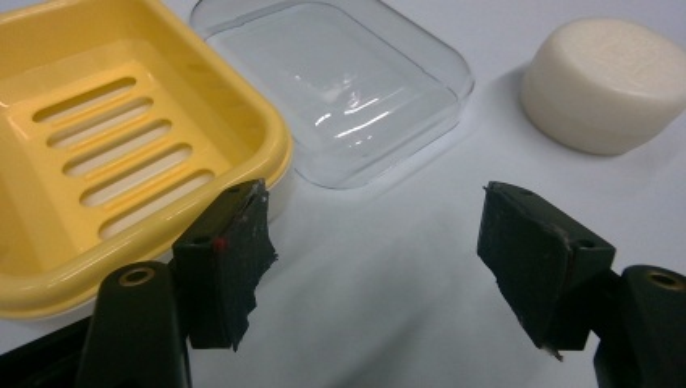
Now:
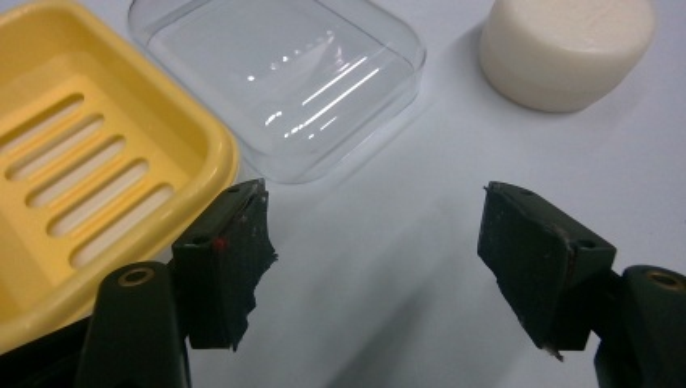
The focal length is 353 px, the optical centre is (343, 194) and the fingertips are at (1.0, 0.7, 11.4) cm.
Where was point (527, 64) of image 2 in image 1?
[574, 101]
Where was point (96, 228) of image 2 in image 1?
[131, 204]
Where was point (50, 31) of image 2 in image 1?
[115, 17]
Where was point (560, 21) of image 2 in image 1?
[608, 65]
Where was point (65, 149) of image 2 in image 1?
[110, 126]
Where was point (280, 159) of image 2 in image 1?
[325, 160]
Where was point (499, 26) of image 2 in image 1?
[546, 64]
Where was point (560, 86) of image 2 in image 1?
[605, 126]
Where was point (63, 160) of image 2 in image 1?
[107, 136]
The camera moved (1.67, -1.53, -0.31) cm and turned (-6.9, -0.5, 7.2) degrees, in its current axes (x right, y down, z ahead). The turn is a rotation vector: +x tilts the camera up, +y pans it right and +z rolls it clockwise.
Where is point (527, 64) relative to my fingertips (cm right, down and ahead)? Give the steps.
Match in image 1: (574, 101)
Lens distortion: small
Without the rotation = (574, 101) rotated by (6.9, 0.5, -7.2) degrees = (572, 23)
Shift in x = 572 − 527 = 45 px
Pixels from centre = 572 − 343 = 229 px
Depth = (focal length × move right − pixels from centre × move ahead) ÷ shift = (353 × 1.67 − 229 × (-0.31)) ÷ 45 = (589.51 − (-70.99)) ÷ 45 = 660.5 ÷ 45 = 14.7 cm
Right of the camera ≈ 7.8 cm
Down from the camera ≈ -5.5 cm
From the fingertips = (right, down, depth) − fingertips = (7.8, -5.5, 14.7) − (1.0, 0.7, 11.4) = (6.8, -6.2, 3.3) cm
Would closing now pinch that exact spot? no
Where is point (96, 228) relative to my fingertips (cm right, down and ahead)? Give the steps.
Match in image 1: (131, 204)
Lens distortion: small
Without the rotation = (131, 204) rotated by (6.9, 0.5, -7.2) degrees = (136, 188)
Shift in x = 136 − 96 = 40 px
Pixels from centre = 136 − 343 = -207 px
Depth = (focal length × move right − pixels from centre × move ahead) ÷ shift = (353 × 1.67 − (-207) × (-0.31)) ÷ 40 = (589.51 − 64.17) ÷ 40 = 525.34 ÷ 40 = 13.1 cm
Right of the camera ≈ -9.3 cm
Down from the camera ≈ 1.3 cm
From the fingertips = (right, down, depth) − fingertips = (-9.3, 1.3, 13.1) − (1.0, 0.7, 11.4) = (-10.3, 0.6, 1.7) cm
Would closing now pinch that exact spot? no
